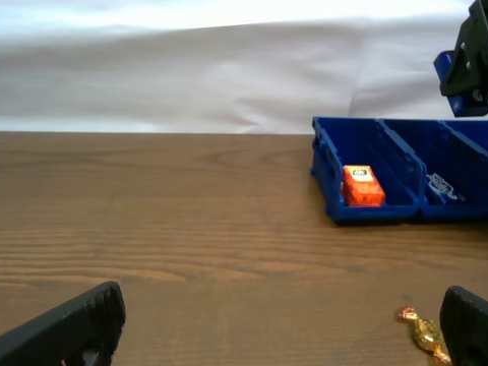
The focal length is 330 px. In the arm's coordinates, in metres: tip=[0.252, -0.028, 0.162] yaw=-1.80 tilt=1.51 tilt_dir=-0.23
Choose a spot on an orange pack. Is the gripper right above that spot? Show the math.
Orange pack: pixel (361, 187)
Going straight down, the gripper lands: below the picture
Gap right in the picture ≈ 0.093 m
Gap up in the picture ≈ 0.280 m
Picture right, in the arm's axes = (cos(yaw), sin(yaw)) = (cos(-1.80), sin(-1.80)) = (-0.227, -0.974)
Picture up, in the arm's axes = (-sin(yaw), cos(yaw)) = (0.974, -0.227)
Move = gap right × picture right + gap up × picture up = 0.093 × (-0.227, -0.974) + 0.280 × (0.974, -0.227) = (0.252, -0.154) m
Goal = tip + move = (0.252, -0.028) + (0.252, -0.154) = (0.504, -0.182) m
Distance to move = √(0.252² + (-0.154)²) = 0.295 m
Lined up (within 0.02 m)? 0.295 ≥ 0.02, so no
